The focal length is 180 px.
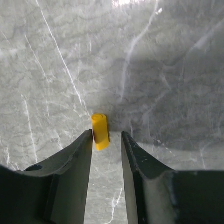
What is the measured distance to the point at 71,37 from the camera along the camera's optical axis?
0.123m

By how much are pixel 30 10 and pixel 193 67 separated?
112mm

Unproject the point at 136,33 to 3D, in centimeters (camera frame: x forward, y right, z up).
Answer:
(10.8, 1.5, 4.6)

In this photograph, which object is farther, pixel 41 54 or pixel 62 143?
pixel 62 143

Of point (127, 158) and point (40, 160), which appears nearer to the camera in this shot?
point (127, 158)

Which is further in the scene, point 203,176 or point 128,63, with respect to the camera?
point 128,63

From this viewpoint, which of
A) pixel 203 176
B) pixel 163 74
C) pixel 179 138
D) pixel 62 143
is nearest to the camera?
pixel 203 176

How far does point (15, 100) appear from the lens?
0.176m

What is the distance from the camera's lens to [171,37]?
0.336 ft

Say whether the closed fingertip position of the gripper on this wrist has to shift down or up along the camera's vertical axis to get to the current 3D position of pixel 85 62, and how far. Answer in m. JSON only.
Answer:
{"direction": "up", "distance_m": 0.054}

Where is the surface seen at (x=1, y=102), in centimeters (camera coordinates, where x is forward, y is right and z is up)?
(18.4, -11.1, 0.9)

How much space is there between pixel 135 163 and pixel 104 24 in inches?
3.28

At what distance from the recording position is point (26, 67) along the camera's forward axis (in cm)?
14.9

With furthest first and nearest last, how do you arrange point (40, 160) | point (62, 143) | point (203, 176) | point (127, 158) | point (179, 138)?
point (40, 160)
point (62, 143)
point (179, 138)
point (127, 158)
point (203, 176)

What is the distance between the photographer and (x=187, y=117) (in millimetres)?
124

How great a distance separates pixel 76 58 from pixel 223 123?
109mm

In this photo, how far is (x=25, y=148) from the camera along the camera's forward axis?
0.213 meters

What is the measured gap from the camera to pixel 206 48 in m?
0.099

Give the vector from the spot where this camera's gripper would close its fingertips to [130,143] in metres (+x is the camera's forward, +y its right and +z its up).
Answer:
(-0.037, 0.015, 0.000)

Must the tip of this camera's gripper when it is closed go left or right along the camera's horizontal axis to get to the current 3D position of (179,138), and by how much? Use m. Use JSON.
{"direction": "right", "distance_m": 0.054}

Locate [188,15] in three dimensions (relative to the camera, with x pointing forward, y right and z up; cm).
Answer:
(9.4, 4.0, 5.0)

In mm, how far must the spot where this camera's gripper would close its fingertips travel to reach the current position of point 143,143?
31

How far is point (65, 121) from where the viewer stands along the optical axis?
16.7cm

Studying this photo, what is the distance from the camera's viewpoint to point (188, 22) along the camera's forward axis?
96 mm

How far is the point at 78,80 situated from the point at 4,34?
67 mm

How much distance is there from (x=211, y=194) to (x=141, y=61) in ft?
0.316

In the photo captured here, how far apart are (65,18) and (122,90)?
60mm
